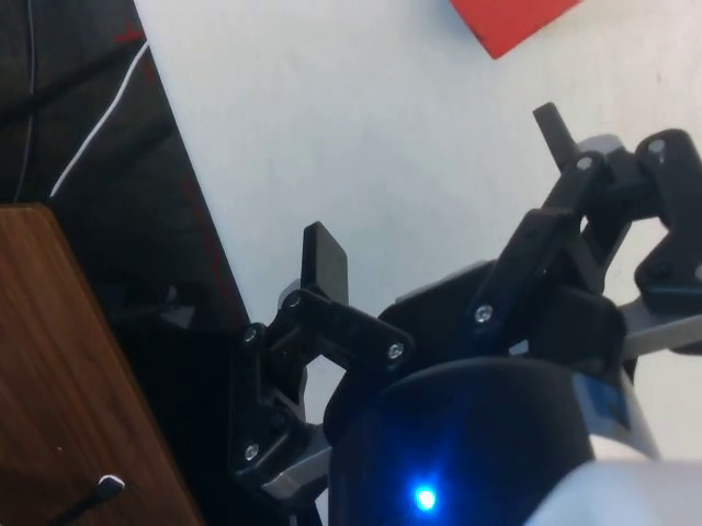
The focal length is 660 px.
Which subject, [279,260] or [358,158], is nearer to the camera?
[358,158]

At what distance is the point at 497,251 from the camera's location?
1.602 ft

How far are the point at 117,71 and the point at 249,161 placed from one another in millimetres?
779

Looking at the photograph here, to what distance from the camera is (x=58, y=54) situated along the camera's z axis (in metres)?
1.18

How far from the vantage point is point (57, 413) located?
0.84m

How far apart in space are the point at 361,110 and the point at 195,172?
0.494ft

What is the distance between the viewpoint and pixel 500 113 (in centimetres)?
42.8

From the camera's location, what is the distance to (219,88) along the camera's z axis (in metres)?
0.47

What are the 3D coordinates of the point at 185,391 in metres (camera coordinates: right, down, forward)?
(-0.192, 0.135, 0.770)

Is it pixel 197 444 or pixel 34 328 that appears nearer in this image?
pixel 34 328

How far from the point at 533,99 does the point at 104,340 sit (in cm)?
53.1

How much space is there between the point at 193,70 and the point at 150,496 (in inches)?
24.70

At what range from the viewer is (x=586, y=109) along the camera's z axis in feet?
1.35

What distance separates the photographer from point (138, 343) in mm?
789

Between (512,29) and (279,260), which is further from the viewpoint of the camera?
(279,260)

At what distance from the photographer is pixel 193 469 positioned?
2.790ft

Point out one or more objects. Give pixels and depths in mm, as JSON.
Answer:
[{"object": "red cube", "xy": [510, 22], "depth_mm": 348}]

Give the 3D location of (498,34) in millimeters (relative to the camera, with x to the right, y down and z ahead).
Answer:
(76, -126, 353)
